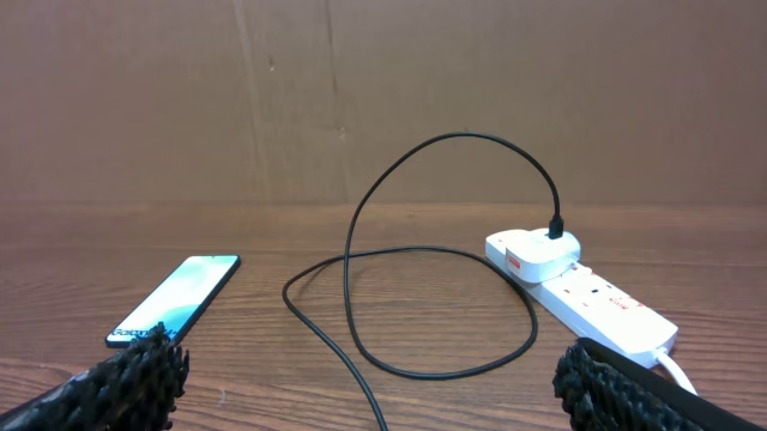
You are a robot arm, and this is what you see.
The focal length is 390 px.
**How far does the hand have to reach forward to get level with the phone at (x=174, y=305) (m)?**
0.264

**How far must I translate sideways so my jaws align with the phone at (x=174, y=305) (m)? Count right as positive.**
-0.224

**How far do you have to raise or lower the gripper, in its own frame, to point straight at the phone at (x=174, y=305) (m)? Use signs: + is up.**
-0.192

